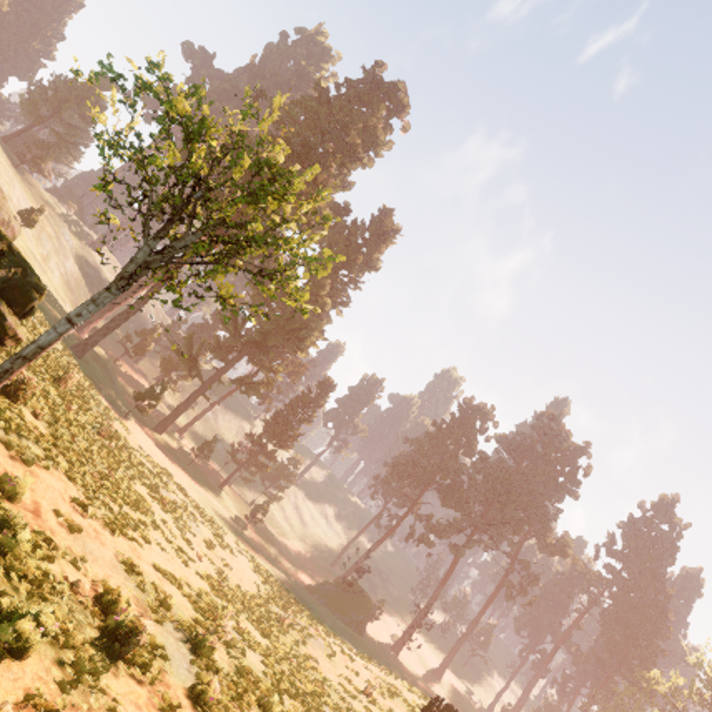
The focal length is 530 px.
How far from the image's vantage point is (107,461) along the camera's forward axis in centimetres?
2153

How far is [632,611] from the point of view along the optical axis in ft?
226

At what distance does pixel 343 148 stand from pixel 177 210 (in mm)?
39056

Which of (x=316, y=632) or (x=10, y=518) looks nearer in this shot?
(x=10, y=518)

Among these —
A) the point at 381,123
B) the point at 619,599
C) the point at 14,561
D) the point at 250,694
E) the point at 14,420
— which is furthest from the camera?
the point at 619,599

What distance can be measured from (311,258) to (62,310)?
147 feet

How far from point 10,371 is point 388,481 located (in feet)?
184

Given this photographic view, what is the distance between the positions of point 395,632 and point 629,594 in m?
34.0

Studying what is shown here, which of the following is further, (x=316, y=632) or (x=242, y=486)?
(x=242, y=486)

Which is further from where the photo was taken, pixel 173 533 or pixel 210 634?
pixel 173 533

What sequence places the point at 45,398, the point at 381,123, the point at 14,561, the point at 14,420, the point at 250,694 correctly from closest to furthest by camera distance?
the point at 14,561, the point at 250,694, the point at 14,420, the point at 45,398, the point at 381,123

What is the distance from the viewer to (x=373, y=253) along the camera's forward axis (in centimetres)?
5718

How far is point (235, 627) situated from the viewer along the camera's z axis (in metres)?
17.1

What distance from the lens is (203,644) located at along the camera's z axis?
1177 centimetres

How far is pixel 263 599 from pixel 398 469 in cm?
3703

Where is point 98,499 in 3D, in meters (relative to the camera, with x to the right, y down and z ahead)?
(-6.90, 3.98, 15.67)

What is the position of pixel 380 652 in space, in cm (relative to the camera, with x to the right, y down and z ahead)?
(262, 2796, 4972)

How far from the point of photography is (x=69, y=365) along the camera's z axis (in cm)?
3350

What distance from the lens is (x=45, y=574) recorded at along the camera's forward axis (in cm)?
925

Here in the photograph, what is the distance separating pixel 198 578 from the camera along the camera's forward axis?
70.1ft

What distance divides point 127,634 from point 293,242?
27.0 ft

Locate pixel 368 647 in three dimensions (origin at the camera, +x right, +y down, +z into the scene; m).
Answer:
(1.45, 25.89, 46.98)

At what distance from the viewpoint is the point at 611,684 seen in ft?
234
